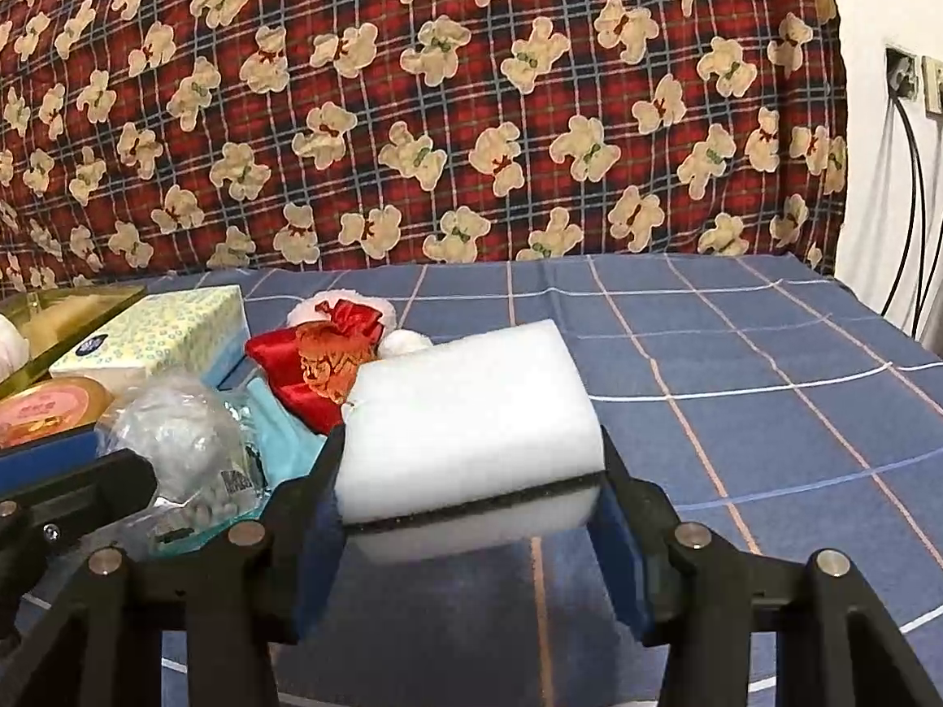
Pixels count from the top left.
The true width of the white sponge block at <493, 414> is 54 millimetres.
